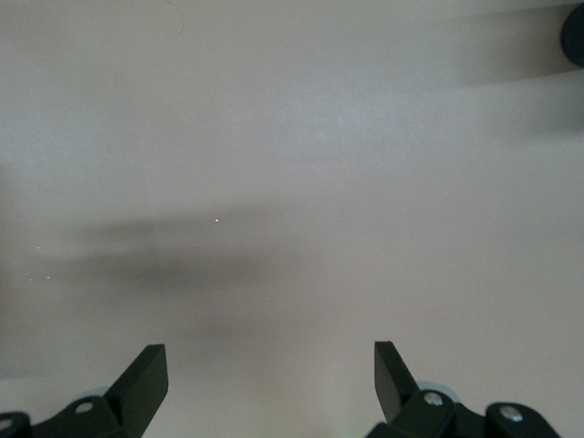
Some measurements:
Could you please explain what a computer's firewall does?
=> A firewall monitors network traffic and blocks connections that its rules don't allow.
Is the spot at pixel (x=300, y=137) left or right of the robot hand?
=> right
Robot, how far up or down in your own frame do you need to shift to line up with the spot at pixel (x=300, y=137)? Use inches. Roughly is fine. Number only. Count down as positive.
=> -6
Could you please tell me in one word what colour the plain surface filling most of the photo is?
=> Grey
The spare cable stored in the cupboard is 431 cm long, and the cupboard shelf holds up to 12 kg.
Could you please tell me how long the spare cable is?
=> The spare cable is 431 cm long.
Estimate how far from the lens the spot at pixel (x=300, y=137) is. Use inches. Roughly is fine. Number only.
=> 22
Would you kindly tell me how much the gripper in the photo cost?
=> I can't tell its price from the photo.
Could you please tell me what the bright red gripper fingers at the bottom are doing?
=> The gripper fingers are black, not red.
